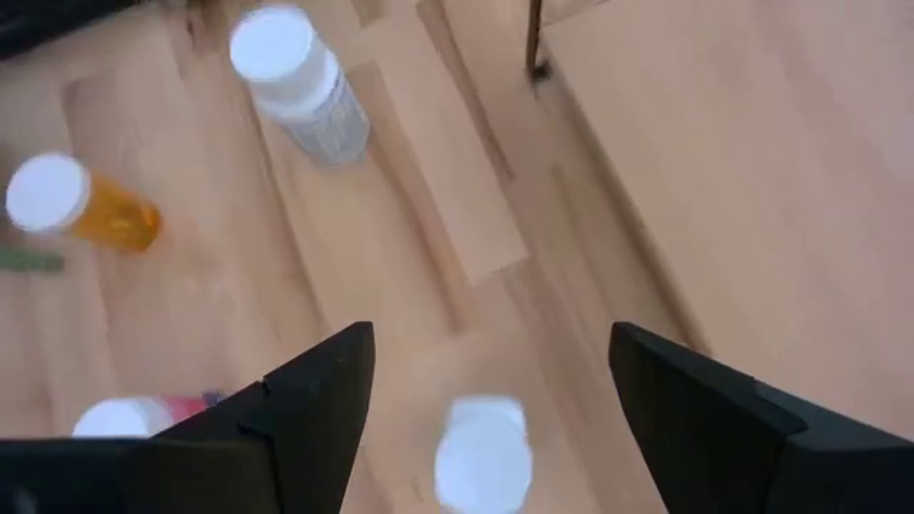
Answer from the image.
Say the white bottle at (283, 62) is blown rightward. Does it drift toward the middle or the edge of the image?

the middle

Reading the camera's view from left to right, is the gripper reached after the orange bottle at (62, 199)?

yes

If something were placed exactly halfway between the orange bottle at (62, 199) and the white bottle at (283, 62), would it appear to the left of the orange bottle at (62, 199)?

no

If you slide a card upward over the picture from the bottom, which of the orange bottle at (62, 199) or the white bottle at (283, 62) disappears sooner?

the orange bottle

